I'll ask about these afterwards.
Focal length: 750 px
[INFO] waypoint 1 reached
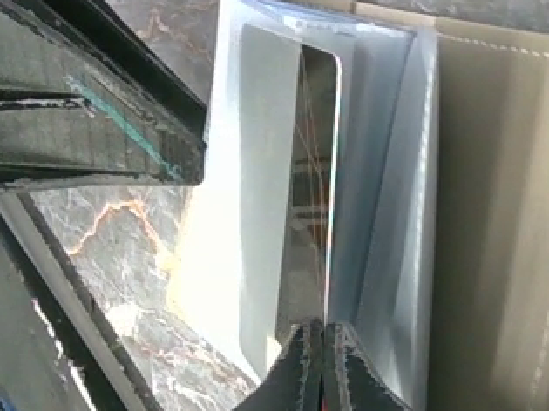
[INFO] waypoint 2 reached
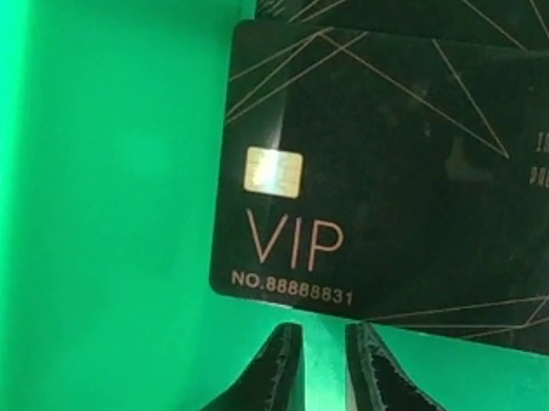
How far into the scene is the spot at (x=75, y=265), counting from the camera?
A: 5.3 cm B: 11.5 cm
B: 11.5 cm
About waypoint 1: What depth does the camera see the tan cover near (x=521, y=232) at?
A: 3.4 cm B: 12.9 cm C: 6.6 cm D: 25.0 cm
B: 12.9 cm
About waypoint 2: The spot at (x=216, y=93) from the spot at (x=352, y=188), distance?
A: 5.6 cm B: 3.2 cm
B: 3.2 cm
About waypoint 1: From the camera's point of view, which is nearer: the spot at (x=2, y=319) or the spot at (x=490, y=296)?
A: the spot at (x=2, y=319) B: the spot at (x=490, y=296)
B: the spot at (x=490, y=296)
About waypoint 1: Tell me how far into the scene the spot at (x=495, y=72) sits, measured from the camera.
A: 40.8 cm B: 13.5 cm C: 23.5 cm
B: 13.5 cm
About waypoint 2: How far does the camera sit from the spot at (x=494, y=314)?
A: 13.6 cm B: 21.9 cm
A: 13.6 cm
